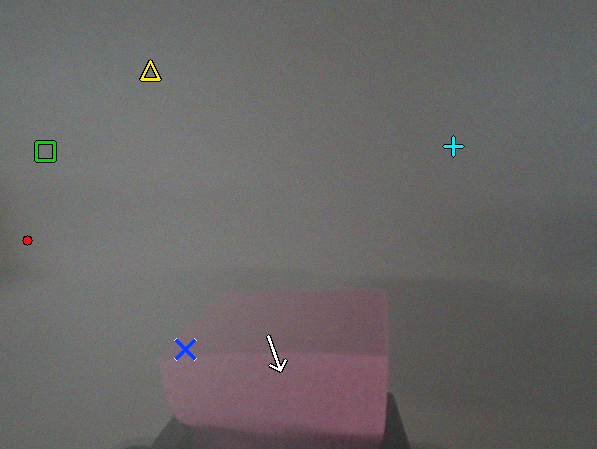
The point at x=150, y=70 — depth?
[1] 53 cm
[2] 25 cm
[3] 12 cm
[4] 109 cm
2
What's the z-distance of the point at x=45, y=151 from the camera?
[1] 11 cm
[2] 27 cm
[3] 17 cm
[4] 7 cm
2
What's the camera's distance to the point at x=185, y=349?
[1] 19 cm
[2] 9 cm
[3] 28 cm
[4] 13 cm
4
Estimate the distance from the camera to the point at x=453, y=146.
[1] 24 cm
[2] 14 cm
1
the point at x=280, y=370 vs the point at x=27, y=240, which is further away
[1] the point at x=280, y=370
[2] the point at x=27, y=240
2
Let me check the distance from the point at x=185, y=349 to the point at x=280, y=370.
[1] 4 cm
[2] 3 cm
2
